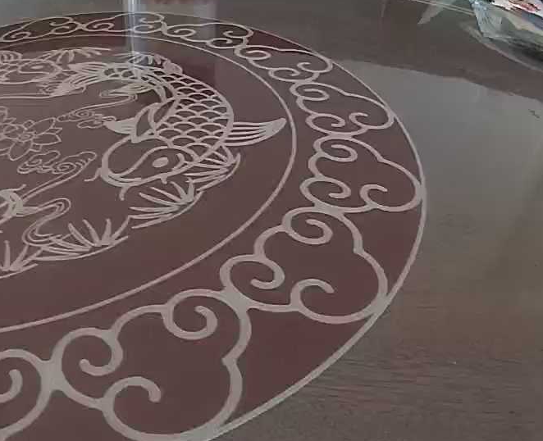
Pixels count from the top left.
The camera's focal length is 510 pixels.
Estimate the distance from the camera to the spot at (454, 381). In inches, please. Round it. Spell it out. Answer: five inches
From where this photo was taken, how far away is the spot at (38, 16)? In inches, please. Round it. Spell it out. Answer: thirteen inches
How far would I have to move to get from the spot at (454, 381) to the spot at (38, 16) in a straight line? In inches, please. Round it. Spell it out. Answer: fourteen inches
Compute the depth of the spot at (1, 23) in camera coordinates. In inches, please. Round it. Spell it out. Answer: thirteen inches
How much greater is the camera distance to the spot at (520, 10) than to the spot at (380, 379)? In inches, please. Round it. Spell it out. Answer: twenty-eight inches
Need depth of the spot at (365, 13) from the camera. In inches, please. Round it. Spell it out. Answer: fifteen inches
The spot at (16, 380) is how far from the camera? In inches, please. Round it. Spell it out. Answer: five inches
